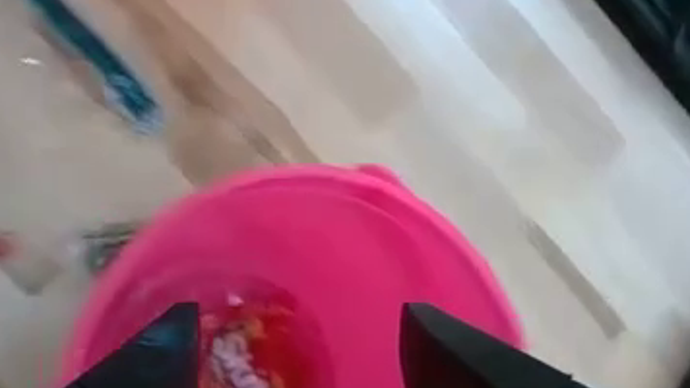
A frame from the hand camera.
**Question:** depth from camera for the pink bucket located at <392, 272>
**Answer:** 0.231 metres.

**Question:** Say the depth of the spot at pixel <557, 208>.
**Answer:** The camera is 0.375 metres from the spot at pixel <557, 208>.

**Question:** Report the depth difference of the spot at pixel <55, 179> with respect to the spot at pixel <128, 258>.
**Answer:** 0.103 metres, approximately.

